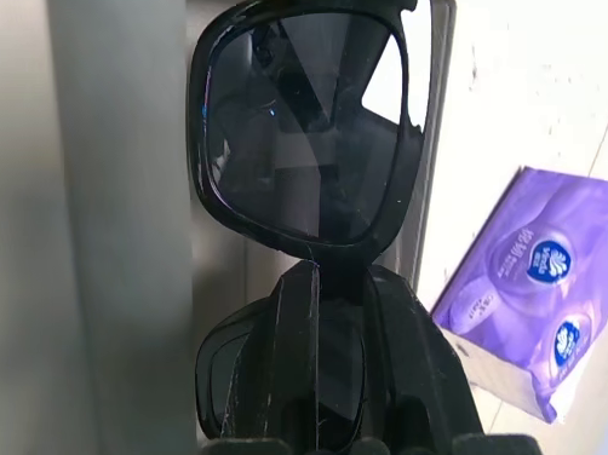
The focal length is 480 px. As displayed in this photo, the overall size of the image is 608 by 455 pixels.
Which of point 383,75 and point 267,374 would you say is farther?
point 383,75

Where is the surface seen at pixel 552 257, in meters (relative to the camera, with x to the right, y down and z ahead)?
(0.130, 0.016, 0.252)

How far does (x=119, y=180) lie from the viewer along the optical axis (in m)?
0.104

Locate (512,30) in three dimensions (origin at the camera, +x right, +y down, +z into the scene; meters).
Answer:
(0.106, -0.100, 0.246)

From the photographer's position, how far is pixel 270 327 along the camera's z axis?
0.318ft

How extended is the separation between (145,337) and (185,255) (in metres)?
0.023

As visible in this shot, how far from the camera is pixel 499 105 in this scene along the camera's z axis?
25.9 centimetres

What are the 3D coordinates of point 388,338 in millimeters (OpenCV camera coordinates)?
(16, 21, 91)

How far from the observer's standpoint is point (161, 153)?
103 millimetres

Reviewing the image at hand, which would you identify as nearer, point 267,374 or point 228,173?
point 267,374

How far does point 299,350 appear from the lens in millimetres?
87

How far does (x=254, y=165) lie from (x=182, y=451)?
8.2 cm

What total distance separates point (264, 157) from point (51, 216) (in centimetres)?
5.3

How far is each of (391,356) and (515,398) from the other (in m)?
0.241

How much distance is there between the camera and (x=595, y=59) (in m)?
0.338

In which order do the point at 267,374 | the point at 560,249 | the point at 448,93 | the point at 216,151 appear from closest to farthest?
the point at 267,374 → the point at 216,151 → the point at 448,93 → the point at 560,249

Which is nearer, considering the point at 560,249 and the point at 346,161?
the point at 346,161

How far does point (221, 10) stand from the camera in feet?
0.426

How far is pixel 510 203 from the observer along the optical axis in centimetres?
28.3

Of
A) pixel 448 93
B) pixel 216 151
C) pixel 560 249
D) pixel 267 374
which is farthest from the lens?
pixel 560 249

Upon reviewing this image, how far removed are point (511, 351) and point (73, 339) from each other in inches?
7.95

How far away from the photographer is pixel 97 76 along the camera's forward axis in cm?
10.0

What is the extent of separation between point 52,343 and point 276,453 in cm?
8.5
